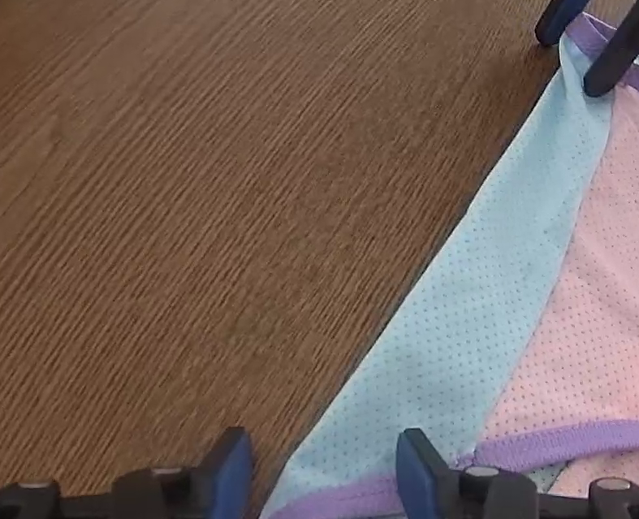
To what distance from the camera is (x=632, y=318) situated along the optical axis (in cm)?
18.2

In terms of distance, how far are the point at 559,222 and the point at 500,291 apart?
0.120ft

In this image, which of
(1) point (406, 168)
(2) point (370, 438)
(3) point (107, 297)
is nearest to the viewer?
(2) point (370, 438)

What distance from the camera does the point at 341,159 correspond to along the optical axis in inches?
8.32

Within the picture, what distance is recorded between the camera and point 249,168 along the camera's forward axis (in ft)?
0.685

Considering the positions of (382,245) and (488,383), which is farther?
(382,245)

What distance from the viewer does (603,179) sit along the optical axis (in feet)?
0.674

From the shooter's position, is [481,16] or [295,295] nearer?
[295,295]

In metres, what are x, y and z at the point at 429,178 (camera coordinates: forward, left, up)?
(0.209, -0.038, 0.029)

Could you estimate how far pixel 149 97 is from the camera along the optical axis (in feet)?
0.735

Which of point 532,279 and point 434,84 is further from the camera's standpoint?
point 434,84

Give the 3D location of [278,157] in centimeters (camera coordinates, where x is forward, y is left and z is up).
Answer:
(21.2, 1.5, 3.6)

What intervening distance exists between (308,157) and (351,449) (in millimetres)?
103

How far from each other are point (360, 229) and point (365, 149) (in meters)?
0.033

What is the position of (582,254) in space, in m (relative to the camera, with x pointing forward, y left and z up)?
(0.192, -0.089, 0.003)

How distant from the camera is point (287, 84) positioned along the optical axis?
228mm

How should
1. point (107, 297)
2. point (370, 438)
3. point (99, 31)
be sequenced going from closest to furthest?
point (370, 438), point (107, 297), point (99, 31)

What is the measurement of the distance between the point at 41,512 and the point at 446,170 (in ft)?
0.570

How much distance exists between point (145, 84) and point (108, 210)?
0.059 meters

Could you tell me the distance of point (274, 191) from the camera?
20.5cm

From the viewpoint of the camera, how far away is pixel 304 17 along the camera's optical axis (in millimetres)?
246

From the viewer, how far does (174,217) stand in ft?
0.654

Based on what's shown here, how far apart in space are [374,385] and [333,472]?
27 mm
